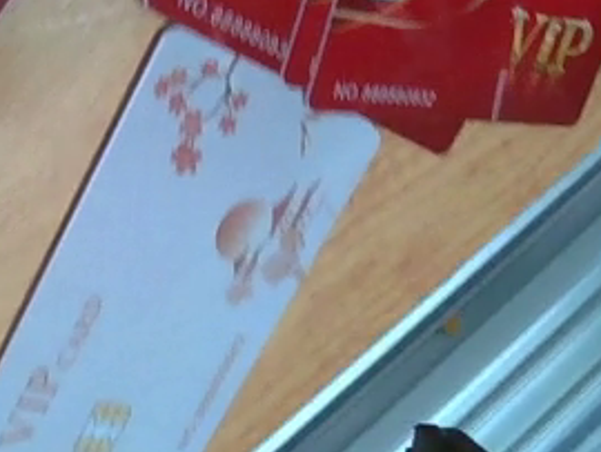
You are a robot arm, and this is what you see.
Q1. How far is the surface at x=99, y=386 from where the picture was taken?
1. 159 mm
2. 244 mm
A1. 1.

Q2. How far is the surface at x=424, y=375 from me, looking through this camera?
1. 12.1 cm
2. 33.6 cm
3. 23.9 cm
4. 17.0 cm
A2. 3.

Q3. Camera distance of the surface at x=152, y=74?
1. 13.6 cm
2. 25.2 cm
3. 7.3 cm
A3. 1.

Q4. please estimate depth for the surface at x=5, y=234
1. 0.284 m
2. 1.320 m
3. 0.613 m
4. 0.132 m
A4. 4.

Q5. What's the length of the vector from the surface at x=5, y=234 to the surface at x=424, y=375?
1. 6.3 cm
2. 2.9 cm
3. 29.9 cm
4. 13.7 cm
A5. 4.

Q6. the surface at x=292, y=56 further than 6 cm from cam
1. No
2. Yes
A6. 2.

